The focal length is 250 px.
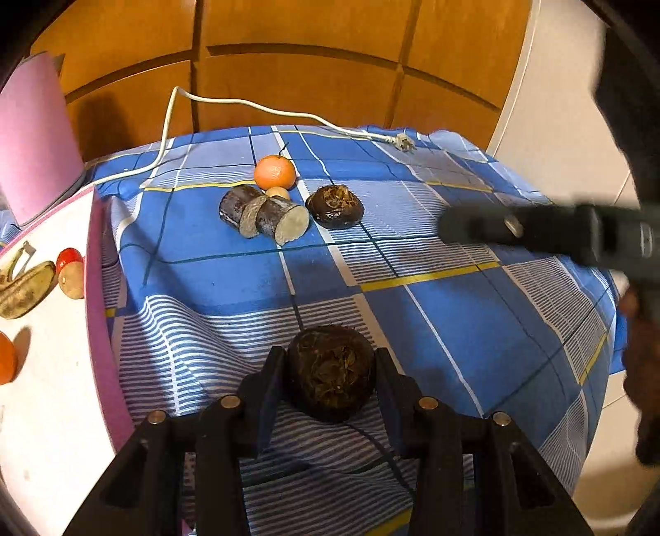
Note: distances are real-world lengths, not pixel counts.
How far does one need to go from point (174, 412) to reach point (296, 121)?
0.45 m

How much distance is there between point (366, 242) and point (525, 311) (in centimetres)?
15.8

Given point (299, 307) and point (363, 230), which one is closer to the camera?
point (299, 307)

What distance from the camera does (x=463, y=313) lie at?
165 mm

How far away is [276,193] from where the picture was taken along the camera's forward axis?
196mm

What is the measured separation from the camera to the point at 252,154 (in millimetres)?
280

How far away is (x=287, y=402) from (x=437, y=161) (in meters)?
0.45

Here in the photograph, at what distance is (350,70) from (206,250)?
0.43 m

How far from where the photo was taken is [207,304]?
5.41 inches

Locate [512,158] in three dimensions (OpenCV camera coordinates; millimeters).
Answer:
(531, -373, 516)

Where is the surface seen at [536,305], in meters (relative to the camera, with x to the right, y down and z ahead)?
(0.200, 0.018, 0.183)

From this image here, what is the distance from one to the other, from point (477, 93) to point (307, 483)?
0.77m

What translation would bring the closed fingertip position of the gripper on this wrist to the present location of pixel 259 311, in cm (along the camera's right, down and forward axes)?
(-3.9, -2.1, 1.1)

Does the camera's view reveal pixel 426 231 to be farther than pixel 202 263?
Yes

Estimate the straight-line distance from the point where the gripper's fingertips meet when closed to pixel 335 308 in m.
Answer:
0.03

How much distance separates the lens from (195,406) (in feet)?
0.32

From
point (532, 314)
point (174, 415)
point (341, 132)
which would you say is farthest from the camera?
point (341, 132)

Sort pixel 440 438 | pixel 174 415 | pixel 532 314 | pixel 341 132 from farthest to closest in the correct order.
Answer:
pixel 341 132 > pixel 532 314 > pixel 174 415 > pixel 440 438

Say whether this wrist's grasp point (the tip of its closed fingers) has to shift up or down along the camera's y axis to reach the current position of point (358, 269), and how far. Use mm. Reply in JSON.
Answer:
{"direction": "up", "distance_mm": 48}

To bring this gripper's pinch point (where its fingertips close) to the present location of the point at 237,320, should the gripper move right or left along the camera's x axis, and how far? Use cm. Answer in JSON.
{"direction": "left", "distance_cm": 5.1}

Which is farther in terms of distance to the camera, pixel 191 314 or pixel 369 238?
pixel 369 238

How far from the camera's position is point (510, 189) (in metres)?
0.40

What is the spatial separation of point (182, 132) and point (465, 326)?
49.4 centimetres

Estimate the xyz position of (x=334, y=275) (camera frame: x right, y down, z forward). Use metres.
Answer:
(0.005, -0.008, 0.170)

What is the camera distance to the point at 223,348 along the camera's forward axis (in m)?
0.12

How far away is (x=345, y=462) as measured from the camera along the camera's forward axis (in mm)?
91

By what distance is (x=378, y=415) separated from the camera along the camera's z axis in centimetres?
10.9
